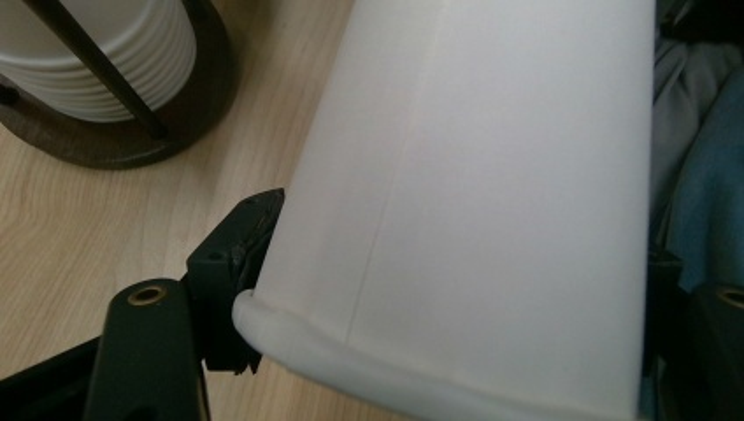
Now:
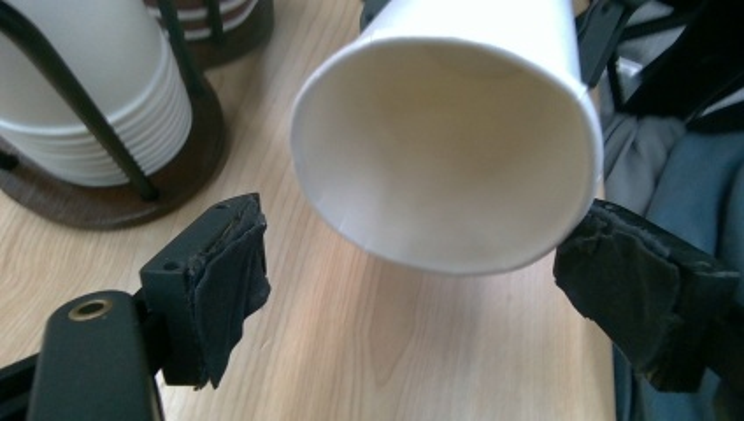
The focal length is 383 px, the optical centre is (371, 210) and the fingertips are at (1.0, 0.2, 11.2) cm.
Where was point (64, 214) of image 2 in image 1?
[72, 153]
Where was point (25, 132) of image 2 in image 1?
[17, 64]
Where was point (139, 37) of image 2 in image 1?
out of view
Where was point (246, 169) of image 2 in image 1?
[258, 102]
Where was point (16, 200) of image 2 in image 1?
[22, 138]
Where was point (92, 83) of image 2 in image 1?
[78, 7]
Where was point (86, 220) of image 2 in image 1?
[96, 158]
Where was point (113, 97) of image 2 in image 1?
[105, 23]
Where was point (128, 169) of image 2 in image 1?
[132, 105]
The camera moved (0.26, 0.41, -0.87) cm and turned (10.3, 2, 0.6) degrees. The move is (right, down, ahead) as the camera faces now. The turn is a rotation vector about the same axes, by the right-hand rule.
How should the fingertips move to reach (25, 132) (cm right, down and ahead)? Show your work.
Same point in image 1: (17, 64)
Lens distortion: small, but the shift is too small to rely on once the turn is undone
Estimated depth ≈ 13.8 cm
Right of the camera ≈ -12.6 cm
Down from the camera ≈ -2.9 cm
Offset = (right, down, depth) − fingertips = (-12.6, -2.9, 13.8) − (1.0, 0.2, 11.2) = (-13.6, -3.1, 2.6) cm
Between the fingers? no
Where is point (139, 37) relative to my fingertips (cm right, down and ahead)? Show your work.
Same point in image 1: out of view, so can't triangulate
Estimated depth ≈ 14.4 cm
Right of the camera ≈ -8.9 cm
Down from the camera ≈ -6.6 cm
Offset = (right, down, depth) − fingertips = (-8.9, -6.6, 14.4) − (1.0, 0.2, 11.2) = (-9.9, -6.8, 3.2) cm
Between the fingers? no
